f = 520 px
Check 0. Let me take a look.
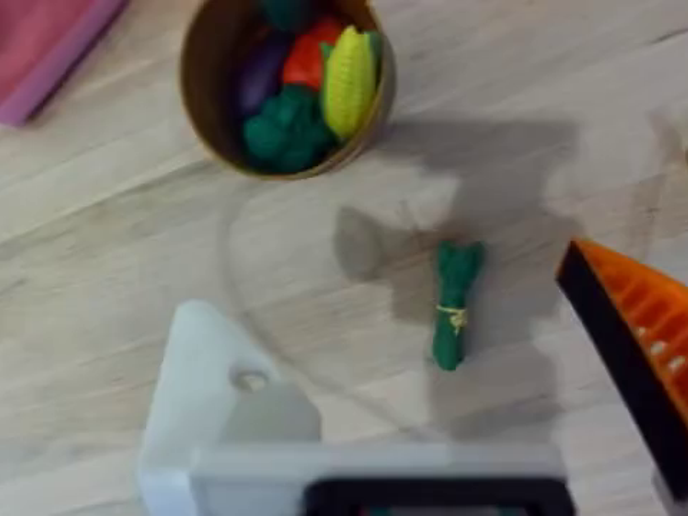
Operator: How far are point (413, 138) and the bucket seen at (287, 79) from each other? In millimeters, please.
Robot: The straight-line distance between point (413, 138) and the bucket seen at (287, 79) is 118mm.
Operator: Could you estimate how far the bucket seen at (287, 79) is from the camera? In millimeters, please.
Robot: The depth at the bucket seen at (287, 79) is 388mm.
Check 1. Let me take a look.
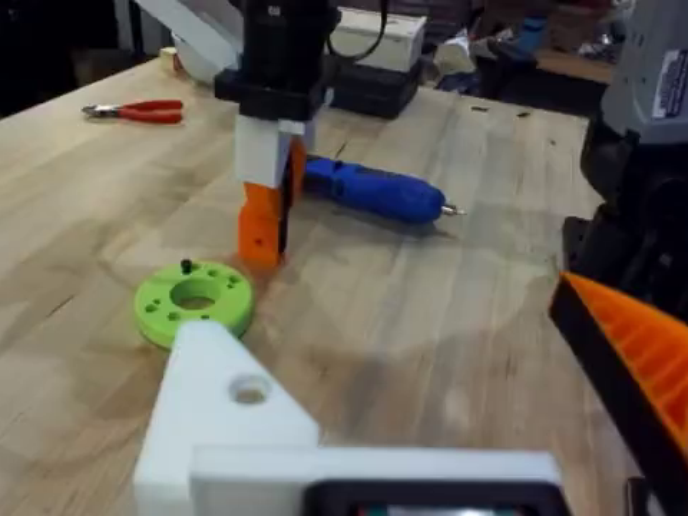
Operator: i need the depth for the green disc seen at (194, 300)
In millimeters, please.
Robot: The green disc seen at (194, 300) is at a depth of 409mm.
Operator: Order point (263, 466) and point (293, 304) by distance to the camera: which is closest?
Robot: Between point (293, 304) and point (263, 466), the nearer to the camera turns out to be point (263, 466).
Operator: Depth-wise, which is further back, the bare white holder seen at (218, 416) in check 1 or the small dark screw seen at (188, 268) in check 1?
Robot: Ranking the bare white holder seen at (218, 416) in check 1 and the small dark screw seen at (188, 268) in check 1 by depth, the farther comes out as the small dark screw.
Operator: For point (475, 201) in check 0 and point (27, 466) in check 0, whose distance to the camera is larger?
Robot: Seen from the camera, of point (475, 201) in check 0 and point (27, 466) in check 0 the further one is point (27, 466) in check 0.
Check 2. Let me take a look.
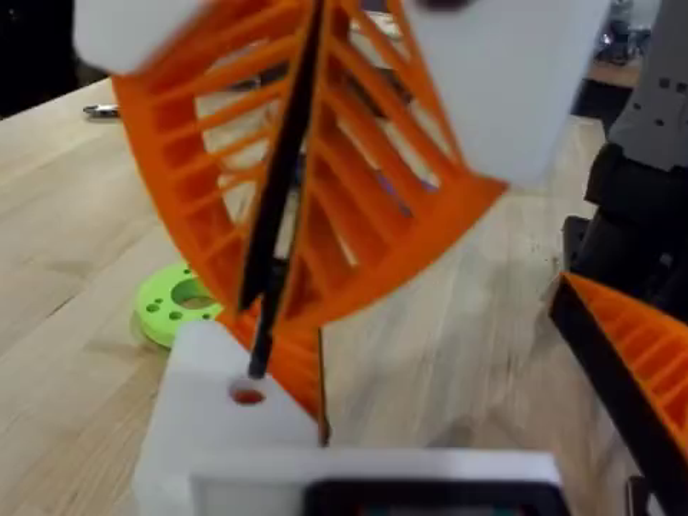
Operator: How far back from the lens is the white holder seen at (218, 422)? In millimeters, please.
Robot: Judging by eye, the white holder seen at (218, 422) is 121mm from the camera.
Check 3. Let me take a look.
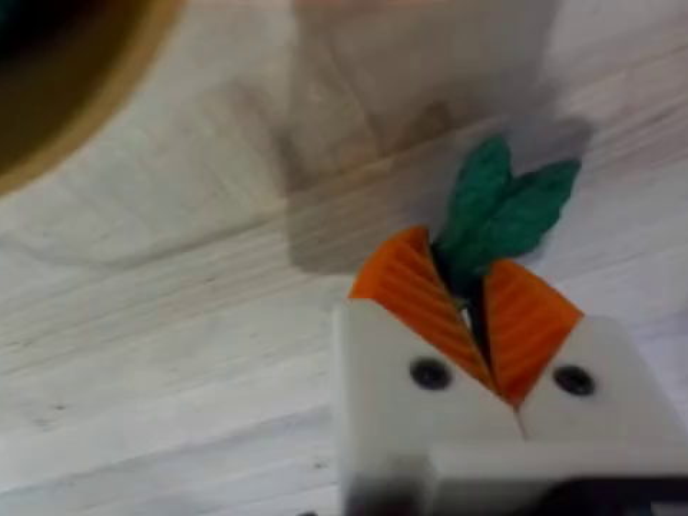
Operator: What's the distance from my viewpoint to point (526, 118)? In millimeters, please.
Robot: Point (526, 118) appears at a camera distance of 192mm.
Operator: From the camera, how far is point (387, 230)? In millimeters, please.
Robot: Looking through the camera, point (387, 230) is about 216mm away.
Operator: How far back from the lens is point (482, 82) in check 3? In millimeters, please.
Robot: Point (482, 82) in check 3 has a depth from the camera of 183mm.
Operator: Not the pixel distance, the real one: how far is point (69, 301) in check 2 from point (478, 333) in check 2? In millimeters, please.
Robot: Measured point to point, point (69, 301) in check 2 and point (478, 333) in check 2 are 325mm apart.
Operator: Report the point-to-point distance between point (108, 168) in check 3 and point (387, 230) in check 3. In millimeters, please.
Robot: Point (108, 168) in check 3 and point (387, 230) in check 3 are 111mm apart.
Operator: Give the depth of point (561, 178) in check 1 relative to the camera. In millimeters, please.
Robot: The estimated depth of point (561, 178) in check 1 from the camera is 692mm.
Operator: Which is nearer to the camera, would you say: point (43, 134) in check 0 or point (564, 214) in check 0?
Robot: Weighing point (43, 134) in check 0 against point (564, 214) in check 0 for camera distance, the nearer is point (564, 214) in check 0.
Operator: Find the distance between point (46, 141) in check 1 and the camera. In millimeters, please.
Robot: Judging by eye, point (46, 141) in check 1 is 618mm from the camera.
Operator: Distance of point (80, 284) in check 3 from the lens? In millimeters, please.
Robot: The range from the camera to point (80, 284) in check 3 is 223mm.
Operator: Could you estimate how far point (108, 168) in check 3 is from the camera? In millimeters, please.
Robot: The z-distance from the camera to point (108, 168) in check 3 is 192mm.
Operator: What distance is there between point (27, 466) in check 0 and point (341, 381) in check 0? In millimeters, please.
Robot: The distance from point (27, 466) in check 0 to point (341, 381) in check 0 is 330mm.
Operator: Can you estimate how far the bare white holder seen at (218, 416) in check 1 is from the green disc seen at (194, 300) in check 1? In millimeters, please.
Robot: The green disc seen at (194, 300) in check 1 and the bare white holder seen at (218, 416) in check 1 sit about 299mm from each other.
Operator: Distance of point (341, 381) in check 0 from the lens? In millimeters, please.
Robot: The distance from the camera to point (341, 381) in check 0 is 449mm.
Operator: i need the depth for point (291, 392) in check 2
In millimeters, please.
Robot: The range from the camera to point (291, 392) in check 2 is 134mm.
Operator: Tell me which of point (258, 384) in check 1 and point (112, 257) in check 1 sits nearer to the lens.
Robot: Out of point (258, 384) in check 1 and point (112, 257) in check 1, closest to the camera is point (258, 384) in check 1.
